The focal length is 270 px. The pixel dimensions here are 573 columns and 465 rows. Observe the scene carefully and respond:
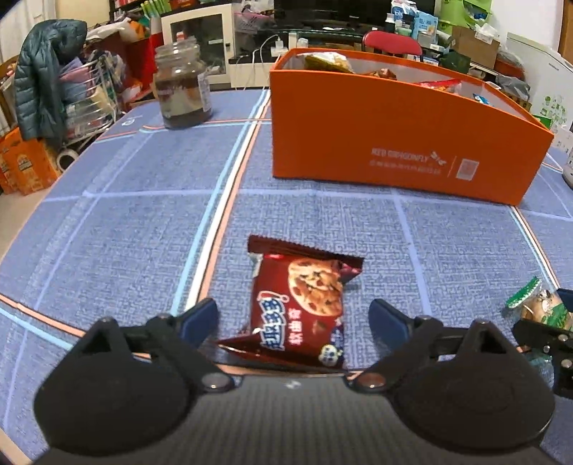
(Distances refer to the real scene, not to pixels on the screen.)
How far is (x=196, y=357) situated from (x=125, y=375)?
23 mm

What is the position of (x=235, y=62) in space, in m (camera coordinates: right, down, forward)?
(-0.350, -1.006, 1.267)

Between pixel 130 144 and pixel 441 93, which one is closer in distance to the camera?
pixel 441 93

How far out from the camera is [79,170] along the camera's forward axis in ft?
0.94

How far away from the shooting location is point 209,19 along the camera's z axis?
45.10 inches

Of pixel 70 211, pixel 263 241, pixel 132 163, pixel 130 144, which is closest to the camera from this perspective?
pixel 263 241

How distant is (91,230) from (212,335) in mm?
174

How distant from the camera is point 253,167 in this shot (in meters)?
0.26

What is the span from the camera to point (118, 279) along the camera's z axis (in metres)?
0.17

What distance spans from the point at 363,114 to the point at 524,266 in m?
0.20

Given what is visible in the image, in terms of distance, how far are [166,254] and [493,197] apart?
32.1 cm

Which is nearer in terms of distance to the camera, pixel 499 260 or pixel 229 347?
pixel 229 347

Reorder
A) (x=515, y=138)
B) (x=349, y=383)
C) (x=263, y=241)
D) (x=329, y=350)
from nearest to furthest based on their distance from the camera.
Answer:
(x=349, y=383) < (x=329, y=350) < (x=263, y=241) < (x=515, y=138)

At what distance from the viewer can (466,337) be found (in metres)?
0.07

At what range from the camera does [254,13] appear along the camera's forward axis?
44.00 inches

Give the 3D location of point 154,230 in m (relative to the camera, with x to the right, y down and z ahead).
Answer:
(-0.120, -0.006, 0.205)

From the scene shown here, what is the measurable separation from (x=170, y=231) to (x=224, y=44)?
1.61 metres

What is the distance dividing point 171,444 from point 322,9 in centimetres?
187.9

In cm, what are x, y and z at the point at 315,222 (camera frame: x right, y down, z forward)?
(1.5, -1.2, 21.1)

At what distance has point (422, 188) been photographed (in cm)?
23.5

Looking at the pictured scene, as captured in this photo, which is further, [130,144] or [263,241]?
[130,144]

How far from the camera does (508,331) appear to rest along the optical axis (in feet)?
0.46

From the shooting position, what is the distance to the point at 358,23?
1231 millimetres
